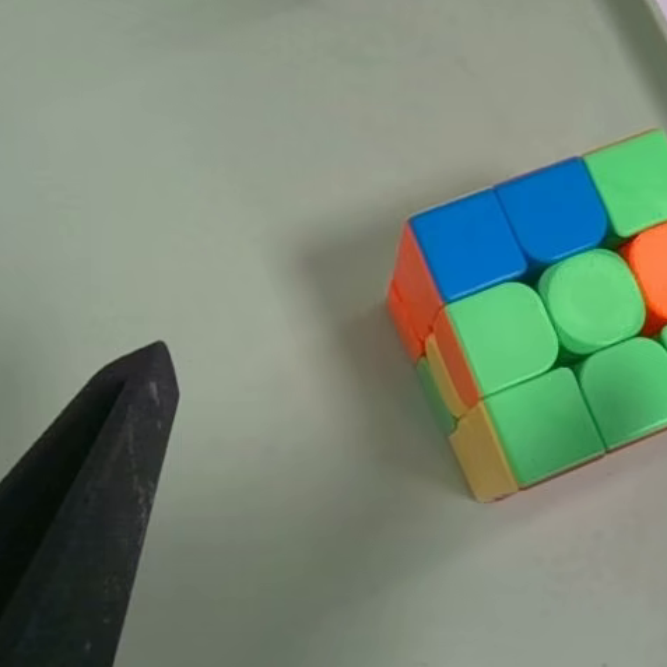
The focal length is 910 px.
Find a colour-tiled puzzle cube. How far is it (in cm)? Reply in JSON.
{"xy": [567, 309], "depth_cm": 16.8}
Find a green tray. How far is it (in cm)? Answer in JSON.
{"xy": [76, 139], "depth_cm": 21.8}
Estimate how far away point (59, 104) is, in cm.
21.9
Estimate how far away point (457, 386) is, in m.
0.18
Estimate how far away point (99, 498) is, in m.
0.09
